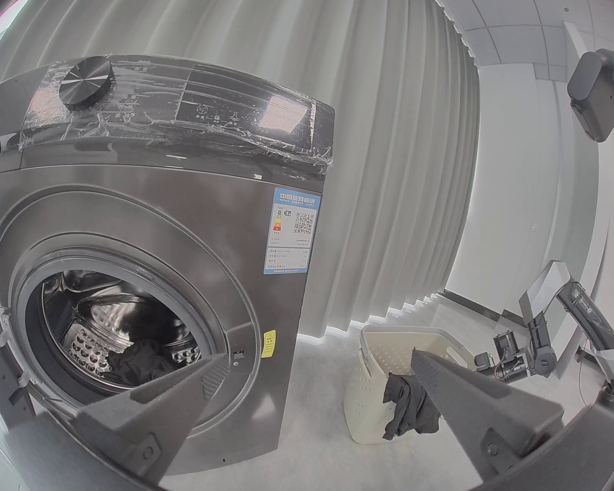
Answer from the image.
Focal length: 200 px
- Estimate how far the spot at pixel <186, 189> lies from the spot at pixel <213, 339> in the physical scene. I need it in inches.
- 7.9 inches
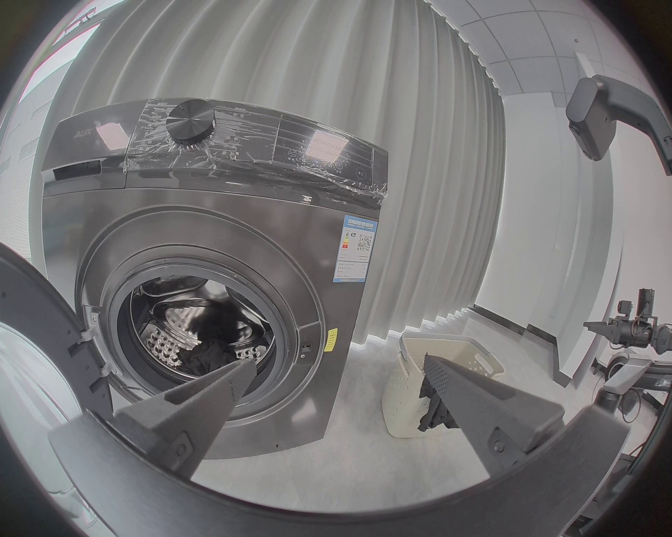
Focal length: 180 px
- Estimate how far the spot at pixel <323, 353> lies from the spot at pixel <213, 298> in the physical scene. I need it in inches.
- 15.7 inches
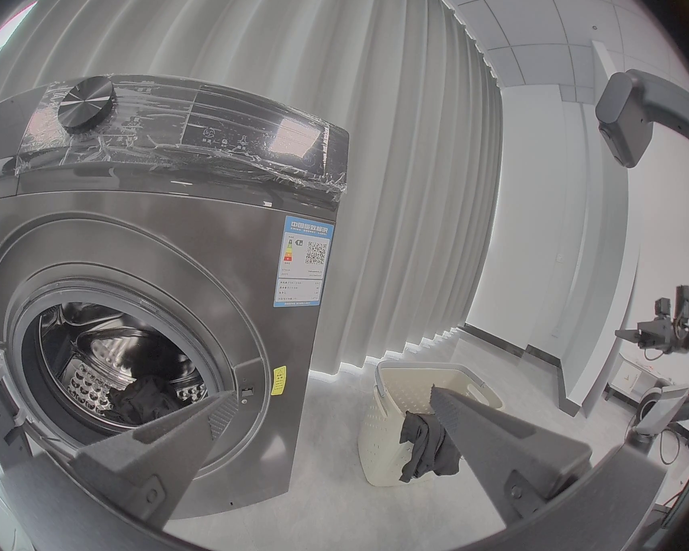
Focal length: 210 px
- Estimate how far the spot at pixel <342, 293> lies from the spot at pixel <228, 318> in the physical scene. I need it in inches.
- 27.9 inches
